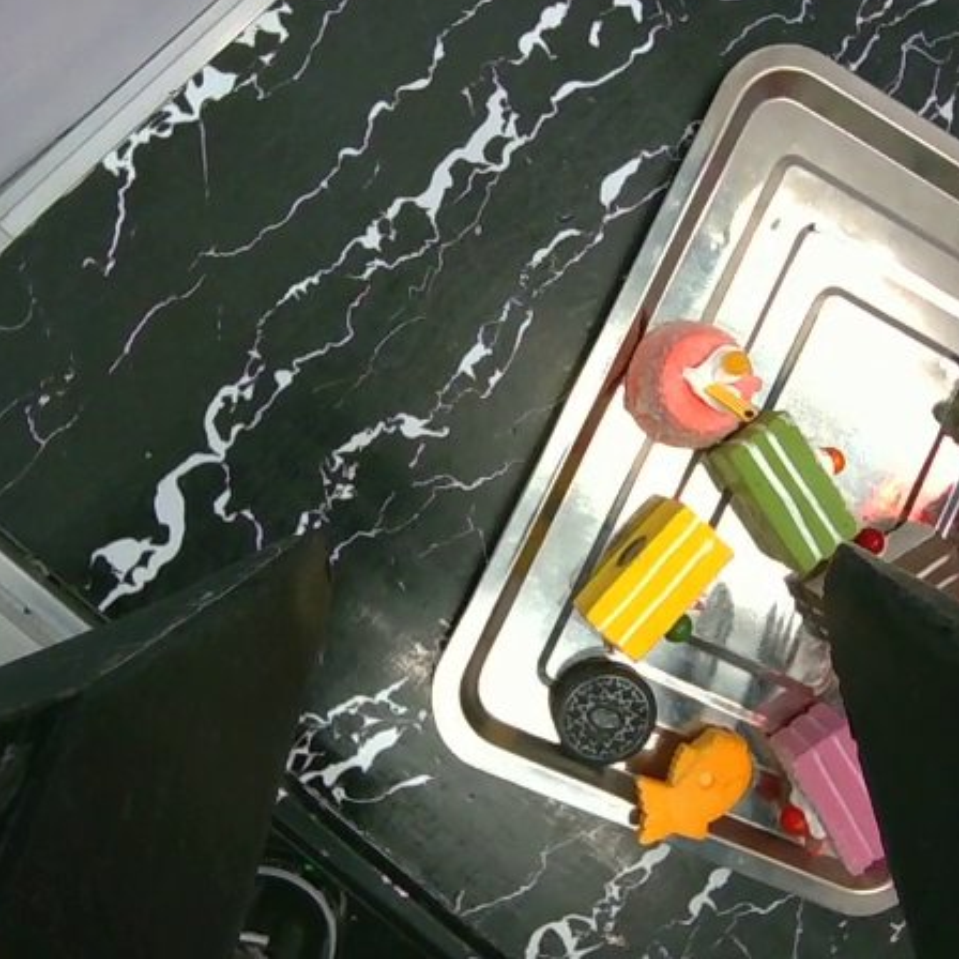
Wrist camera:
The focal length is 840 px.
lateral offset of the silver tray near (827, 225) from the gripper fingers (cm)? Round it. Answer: Estimate: 11 centimeters right.
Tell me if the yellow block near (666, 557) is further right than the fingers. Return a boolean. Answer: true
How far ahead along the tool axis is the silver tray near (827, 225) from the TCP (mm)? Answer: About 247 millimeters, forward only.
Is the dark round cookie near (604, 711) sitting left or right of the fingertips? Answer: Should be right.
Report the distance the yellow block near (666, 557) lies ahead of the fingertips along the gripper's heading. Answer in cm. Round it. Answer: That'd be 11 centimeters.
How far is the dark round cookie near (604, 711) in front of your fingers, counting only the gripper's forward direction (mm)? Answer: Close to 66 millimeters.
